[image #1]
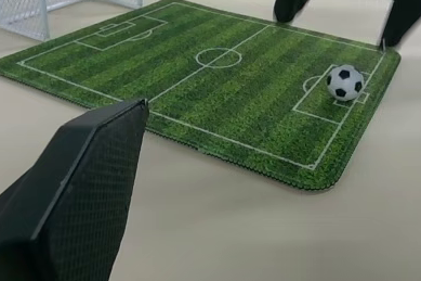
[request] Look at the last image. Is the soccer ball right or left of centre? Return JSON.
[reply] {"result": "right"}
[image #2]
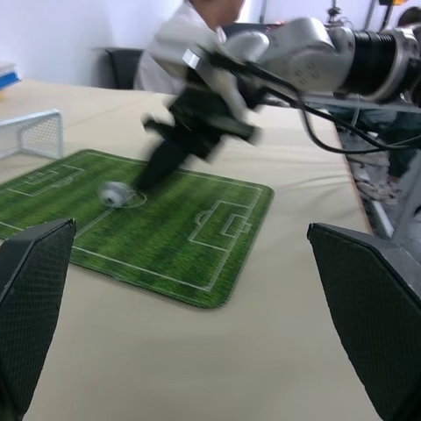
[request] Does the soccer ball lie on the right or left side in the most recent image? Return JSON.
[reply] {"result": "left"}
